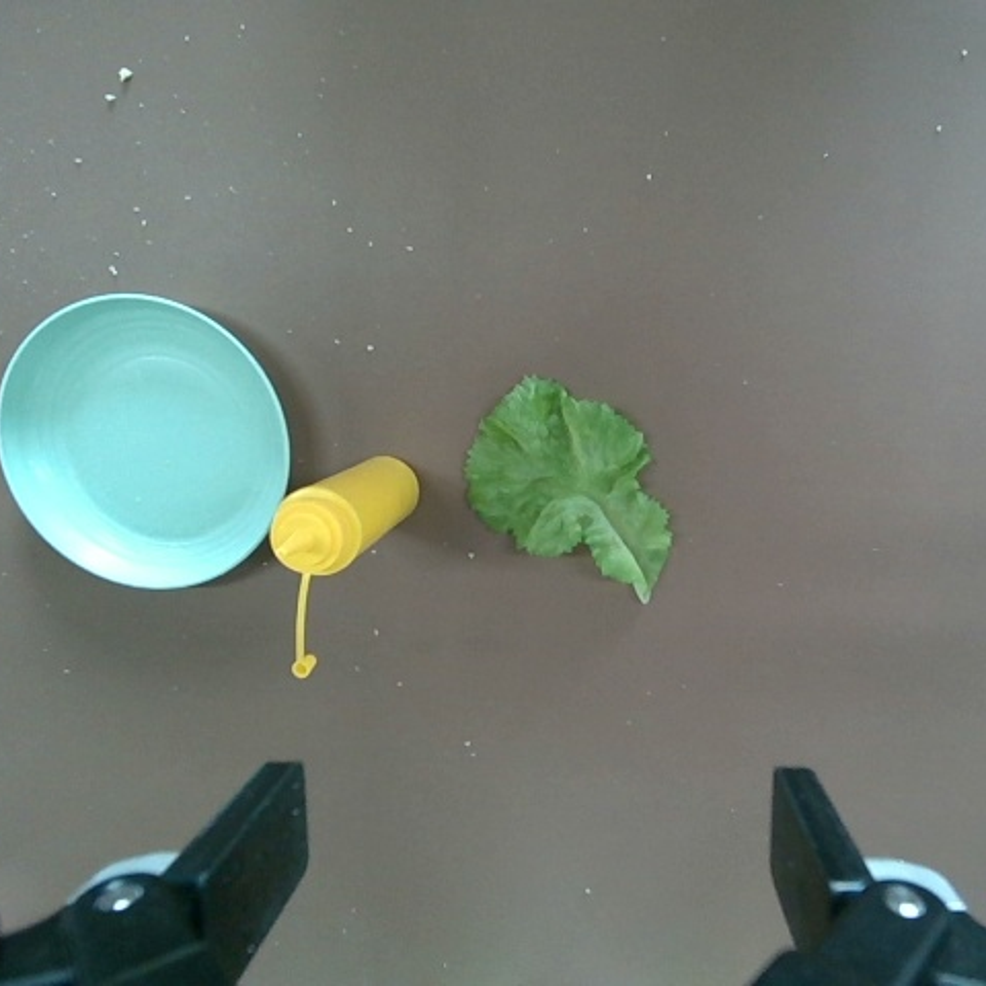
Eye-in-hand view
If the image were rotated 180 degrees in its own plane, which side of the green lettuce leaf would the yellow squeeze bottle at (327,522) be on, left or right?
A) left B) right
B

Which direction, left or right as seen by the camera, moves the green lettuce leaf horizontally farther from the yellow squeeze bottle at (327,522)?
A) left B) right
B

